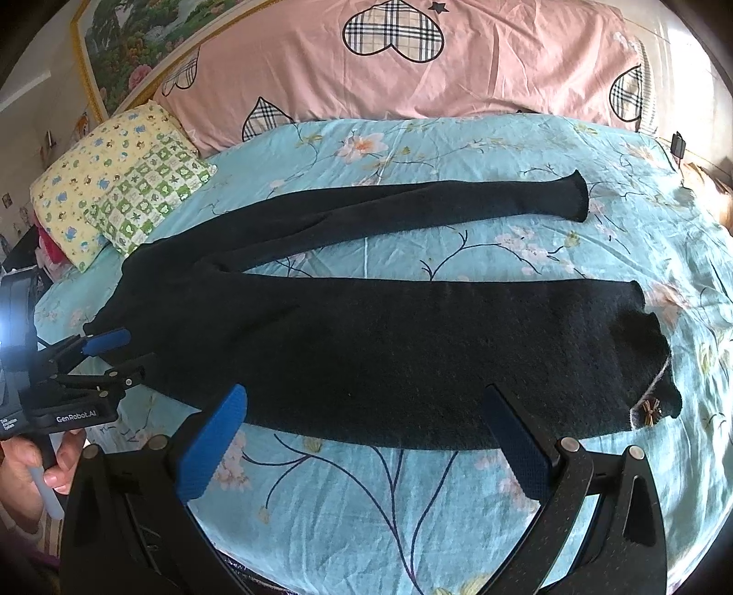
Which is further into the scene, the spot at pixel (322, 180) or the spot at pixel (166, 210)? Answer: The spot at pixel (166, 210).
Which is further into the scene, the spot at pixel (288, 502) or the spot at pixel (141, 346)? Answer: The spot at pixel (141, 346).
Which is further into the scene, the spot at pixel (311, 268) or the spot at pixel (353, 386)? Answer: The spot at pixel (311, 268).
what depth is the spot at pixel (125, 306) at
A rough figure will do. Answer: Roughly 33 centimeters.
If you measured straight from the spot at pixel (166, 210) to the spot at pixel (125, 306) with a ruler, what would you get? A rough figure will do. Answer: Roughly 36 centimeters.
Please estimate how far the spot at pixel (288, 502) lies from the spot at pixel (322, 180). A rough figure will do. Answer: Roughly 44 centimeters.
